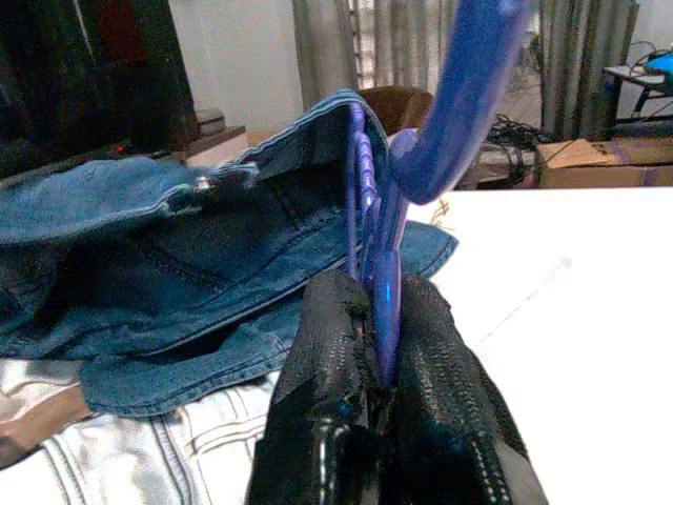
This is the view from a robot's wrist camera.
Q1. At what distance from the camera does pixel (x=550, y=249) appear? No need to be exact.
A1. about 48 centimetres

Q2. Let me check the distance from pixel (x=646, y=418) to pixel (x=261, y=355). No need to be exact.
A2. about 24 centimetres

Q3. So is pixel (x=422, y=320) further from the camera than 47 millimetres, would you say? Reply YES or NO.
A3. YES

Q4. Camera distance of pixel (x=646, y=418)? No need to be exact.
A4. about 26 centimetres

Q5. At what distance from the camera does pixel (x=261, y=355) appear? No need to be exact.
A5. about 27 centimetres

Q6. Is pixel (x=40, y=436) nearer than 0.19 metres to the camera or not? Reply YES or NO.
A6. NO

